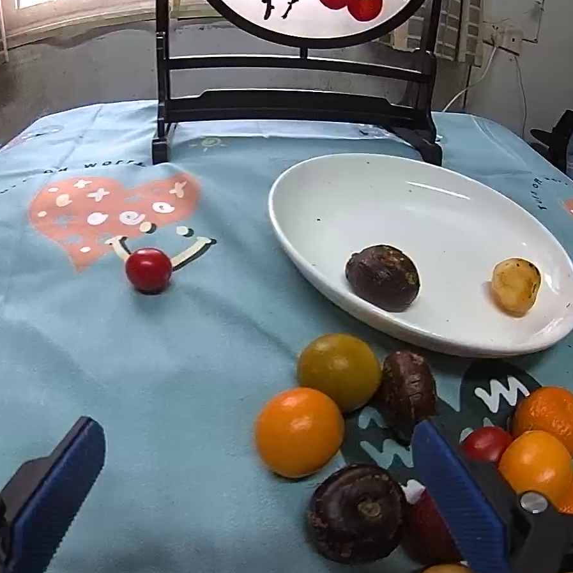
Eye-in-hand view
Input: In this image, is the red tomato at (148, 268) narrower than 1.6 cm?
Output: Nope
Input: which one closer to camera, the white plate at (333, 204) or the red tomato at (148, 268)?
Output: The red tomato
